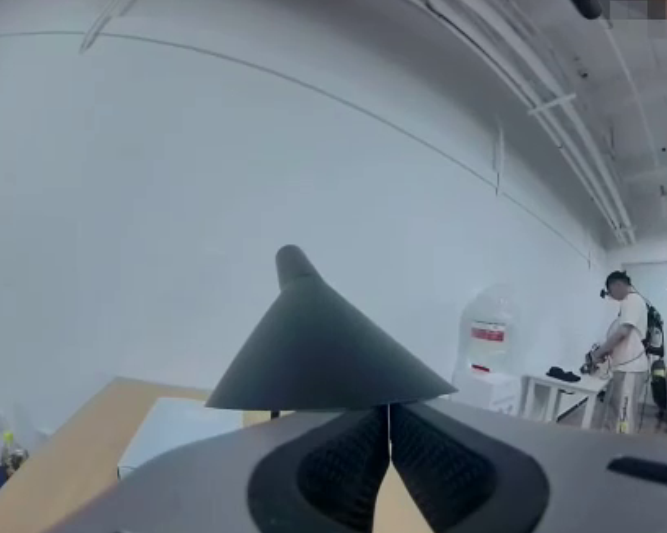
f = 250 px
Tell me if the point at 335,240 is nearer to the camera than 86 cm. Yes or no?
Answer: no
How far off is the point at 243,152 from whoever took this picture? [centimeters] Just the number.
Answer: 96
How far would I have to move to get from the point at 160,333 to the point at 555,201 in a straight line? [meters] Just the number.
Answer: 3.28
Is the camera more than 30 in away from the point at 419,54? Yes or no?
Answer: yes
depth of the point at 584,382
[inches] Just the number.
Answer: 45
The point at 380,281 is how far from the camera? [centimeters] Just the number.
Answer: 114
